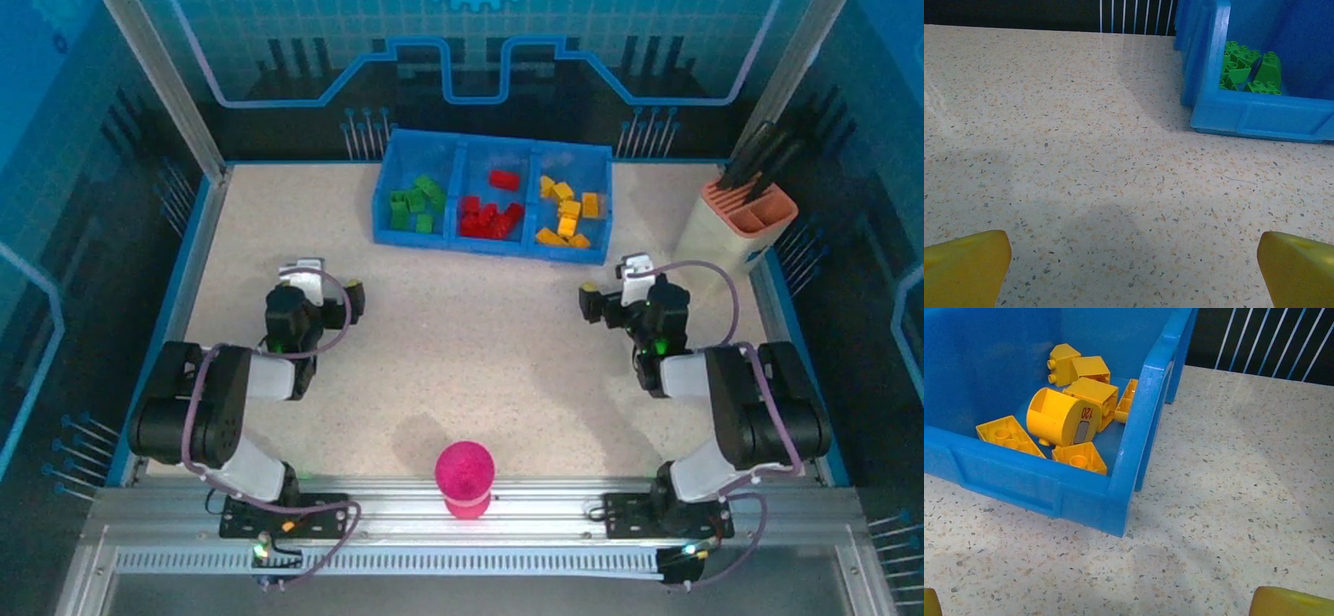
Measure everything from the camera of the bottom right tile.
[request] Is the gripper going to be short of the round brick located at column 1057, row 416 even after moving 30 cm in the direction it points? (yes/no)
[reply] no
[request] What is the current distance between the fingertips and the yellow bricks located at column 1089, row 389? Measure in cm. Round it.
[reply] 22 cm
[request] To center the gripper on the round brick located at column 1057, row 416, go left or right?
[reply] left
